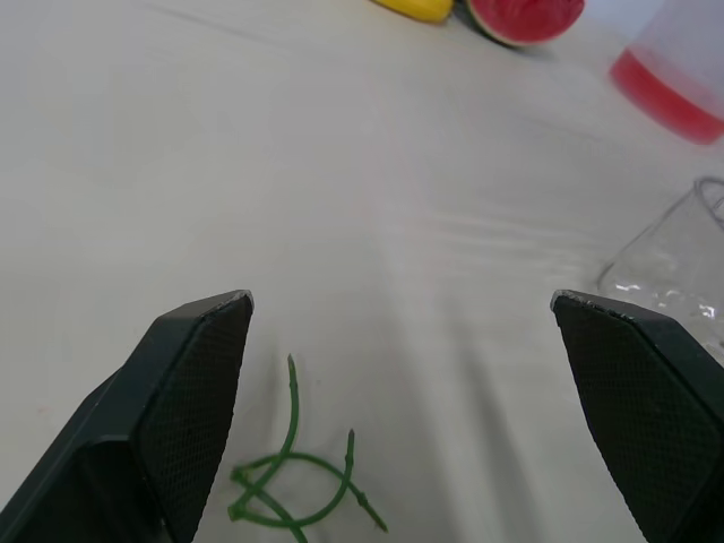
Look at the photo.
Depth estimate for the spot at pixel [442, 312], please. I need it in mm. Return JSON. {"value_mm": 185}
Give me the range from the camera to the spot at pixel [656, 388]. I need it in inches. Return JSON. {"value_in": 2.6}
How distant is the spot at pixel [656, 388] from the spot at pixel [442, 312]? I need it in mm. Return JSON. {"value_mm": 119}
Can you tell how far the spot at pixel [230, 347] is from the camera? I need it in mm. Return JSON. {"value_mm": 87}
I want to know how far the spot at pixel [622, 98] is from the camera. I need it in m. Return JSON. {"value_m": 0.519}
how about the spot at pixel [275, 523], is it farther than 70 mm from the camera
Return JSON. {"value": true}
